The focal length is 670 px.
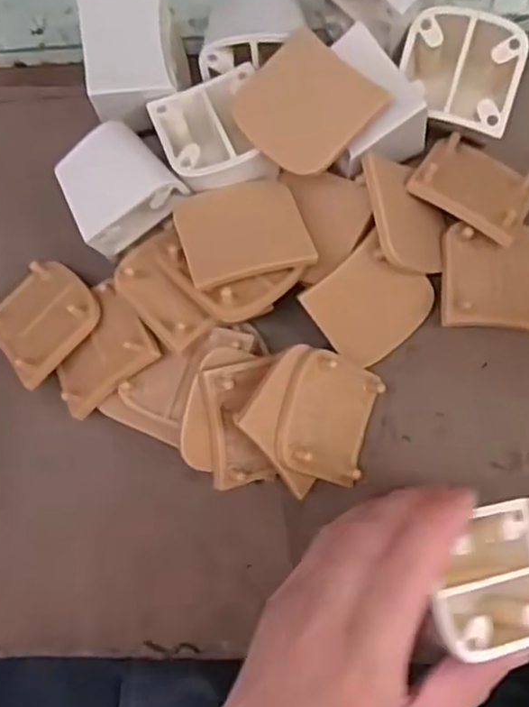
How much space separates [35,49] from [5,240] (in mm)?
98

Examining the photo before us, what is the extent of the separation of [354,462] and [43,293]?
0.17 m

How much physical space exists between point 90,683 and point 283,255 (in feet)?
0.96

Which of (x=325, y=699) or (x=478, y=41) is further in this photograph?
(x=478, y=41)

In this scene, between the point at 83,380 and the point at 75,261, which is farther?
the point at 75,261

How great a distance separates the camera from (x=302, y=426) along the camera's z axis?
0.28 metres

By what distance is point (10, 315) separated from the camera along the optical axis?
1.063ft

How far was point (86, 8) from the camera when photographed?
309mm

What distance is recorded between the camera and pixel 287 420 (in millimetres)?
277

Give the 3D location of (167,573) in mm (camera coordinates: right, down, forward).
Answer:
(-45, 101, 303)

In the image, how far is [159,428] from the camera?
305mm

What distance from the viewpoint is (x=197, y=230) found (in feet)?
0.96

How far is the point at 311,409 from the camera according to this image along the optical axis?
0.28 metres

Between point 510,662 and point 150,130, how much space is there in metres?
0.27

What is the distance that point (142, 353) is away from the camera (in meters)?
0.29

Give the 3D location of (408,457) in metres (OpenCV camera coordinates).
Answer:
(0.067, 0.048, 0.308)

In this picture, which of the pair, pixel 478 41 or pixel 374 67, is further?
pixel 478 41

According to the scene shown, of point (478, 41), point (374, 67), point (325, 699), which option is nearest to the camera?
point (325, 699)

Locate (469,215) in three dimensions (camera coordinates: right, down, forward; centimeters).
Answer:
(9.1, -6.0, 29.8)

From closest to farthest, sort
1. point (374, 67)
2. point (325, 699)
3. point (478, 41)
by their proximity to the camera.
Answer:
point (325, 699) < point (374, 67) < point (478, 41)

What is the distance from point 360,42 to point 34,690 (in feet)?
1.32

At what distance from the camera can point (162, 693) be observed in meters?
0.41

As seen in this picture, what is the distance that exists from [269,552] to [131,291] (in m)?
0.13
